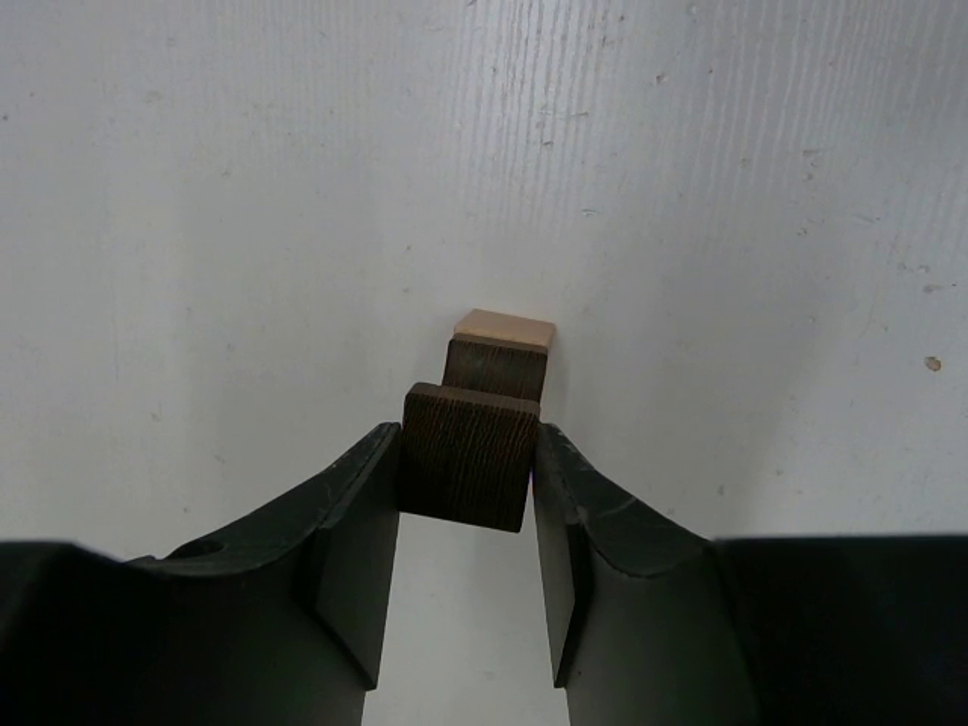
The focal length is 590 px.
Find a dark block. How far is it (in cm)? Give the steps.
Pixel: (469, 439)
Edge pixels: (454, 520), (475, 392)
Span in pixels = sqrt((475 - 454)^2 + (520 - 392)^2) = 130 px
Physical span: about 3.0 cm
Depth = focal length * physical span / span in pixels = 590 * 3.0 / 130 = 13.6 cm
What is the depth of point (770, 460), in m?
0.207
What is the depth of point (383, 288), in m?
0.217
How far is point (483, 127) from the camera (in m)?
0.195
